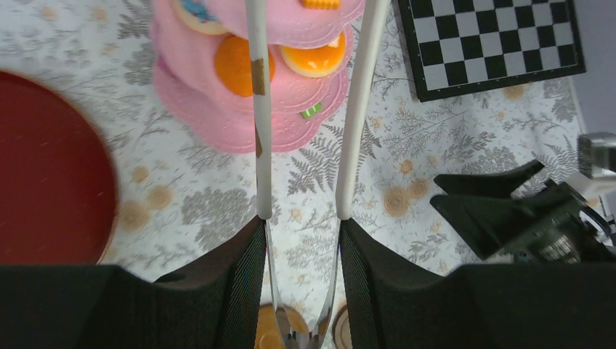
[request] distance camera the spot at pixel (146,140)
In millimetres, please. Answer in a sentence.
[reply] I'd estimate 404 millimetres.
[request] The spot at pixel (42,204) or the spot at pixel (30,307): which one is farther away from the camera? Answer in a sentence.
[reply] The spot at pixel (42,204) lies farther out.
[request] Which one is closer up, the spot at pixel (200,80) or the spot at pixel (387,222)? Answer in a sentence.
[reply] The nearer one is the spot at pixel (200,80).
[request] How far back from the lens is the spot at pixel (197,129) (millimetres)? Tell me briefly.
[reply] Somewhere near 399 millimetres.
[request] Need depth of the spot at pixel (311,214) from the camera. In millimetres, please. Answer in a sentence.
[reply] The depth is 446 millimetres.
